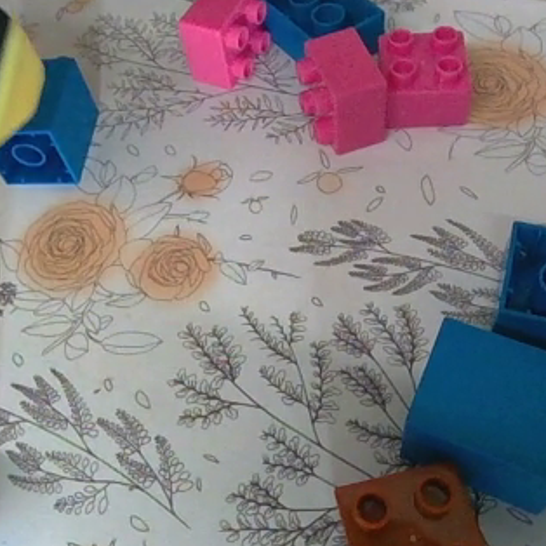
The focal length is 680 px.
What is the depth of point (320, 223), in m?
0.241
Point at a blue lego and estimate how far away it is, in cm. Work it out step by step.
Position in the image: (44, 153)
Edge pixels: (25, 183), (84, 81)
Apparent span = √((84 − 25)² + (183 − 81)²) = 118 px
Actual span ≈ 4.7 cm
Distance = focal length × actual span / apparent span = 680 × 4.7 / 118 = 27.1 cm
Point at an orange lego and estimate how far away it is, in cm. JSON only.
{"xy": [412, 531], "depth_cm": 16.4}
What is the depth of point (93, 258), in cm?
24.8
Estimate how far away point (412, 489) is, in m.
0.168
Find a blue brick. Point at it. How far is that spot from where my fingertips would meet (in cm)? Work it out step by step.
Where the fingertips would meet: pixel (234, 485), depth ≈ 9.3 cm
Blue brick: pixel (501, 406), depth ≈ 16.6 cm
Forward = object depth − fingertip depth = 16.6 − 9.3 = 7.3 cm
Right of the fingertips ≈ 6.6 cm
Down from the fingertips ≈ 0.8 cm
Straight-line distance = √(forward² + right² + down²) = √(7.3² + 6.6² + 0.8²) = 9.9 cm
